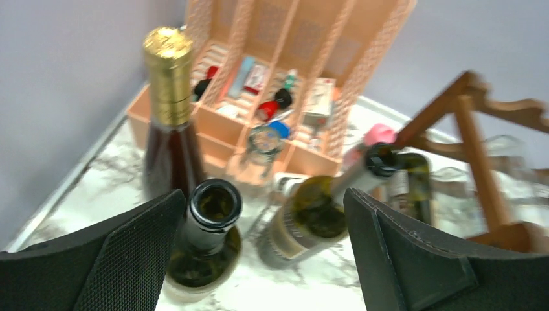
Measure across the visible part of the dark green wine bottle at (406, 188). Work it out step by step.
Physical size ≈ 7.2 cm
Edges: (388, 189), (430, 188)
Size in the image = √((430 − 388)² + (189 − 188)²) = 42 px
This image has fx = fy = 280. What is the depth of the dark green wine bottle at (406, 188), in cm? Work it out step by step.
Depth = focal length × physical size ÷ size in the image = 280 × 7.2 ÷ 42 = 48.0 cm
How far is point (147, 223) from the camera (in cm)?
10.5
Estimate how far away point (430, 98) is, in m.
0.643
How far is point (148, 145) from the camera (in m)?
0.232
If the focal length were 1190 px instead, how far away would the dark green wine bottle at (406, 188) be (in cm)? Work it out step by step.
Depth = focal length × physical size ÷ size in the image = 1190 × 7.2 ÷ 42 = 204.0 cm
